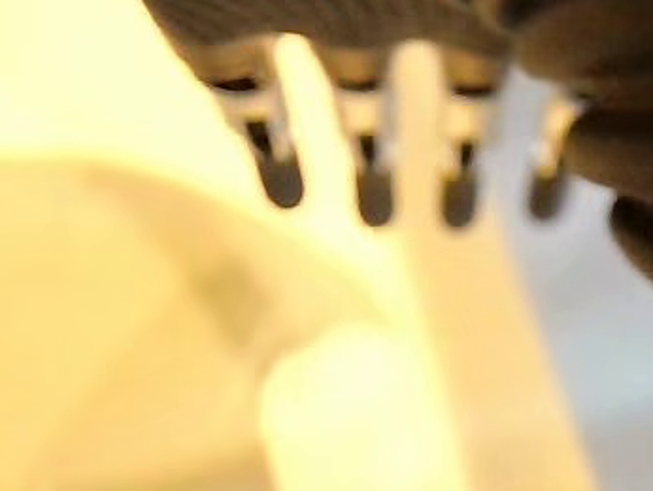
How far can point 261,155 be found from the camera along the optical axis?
137mm

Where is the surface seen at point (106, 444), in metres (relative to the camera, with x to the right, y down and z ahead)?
(-0.047, 0.043, 0.124)

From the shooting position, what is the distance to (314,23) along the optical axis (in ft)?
0.296

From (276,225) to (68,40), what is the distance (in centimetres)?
6.7

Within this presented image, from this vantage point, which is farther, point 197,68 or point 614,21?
point 197,68

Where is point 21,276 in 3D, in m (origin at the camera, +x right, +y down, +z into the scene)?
(-0.063, 0.007, 0.129)

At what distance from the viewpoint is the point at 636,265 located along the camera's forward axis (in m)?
0.067

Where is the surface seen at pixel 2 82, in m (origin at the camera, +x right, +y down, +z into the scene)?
(-0.070, -0.034, 0.142)

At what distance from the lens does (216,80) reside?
0.112 meters

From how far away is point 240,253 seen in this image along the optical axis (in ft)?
0.542

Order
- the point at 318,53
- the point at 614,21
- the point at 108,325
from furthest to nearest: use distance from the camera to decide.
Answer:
the point at 108,325
the point at 318,53
the point at 614,21

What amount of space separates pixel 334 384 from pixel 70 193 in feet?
0.276

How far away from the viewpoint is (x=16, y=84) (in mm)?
143

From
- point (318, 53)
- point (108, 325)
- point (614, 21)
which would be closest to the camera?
point (614, 21)

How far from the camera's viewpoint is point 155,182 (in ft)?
0.512

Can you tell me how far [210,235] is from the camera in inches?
6.35

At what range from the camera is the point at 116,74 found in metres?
0.160

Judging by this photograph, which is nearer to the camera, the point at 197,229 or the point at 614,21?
the point at 614,21

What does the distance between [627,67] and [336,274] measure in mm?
140

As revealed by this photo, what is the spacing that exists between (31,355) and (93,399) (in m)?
0.015

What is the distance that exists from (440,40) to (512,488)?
0.178m

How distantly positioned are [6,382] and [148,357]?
1.11 inches

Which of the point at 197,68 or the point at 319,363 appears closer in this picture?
the point at 197,68
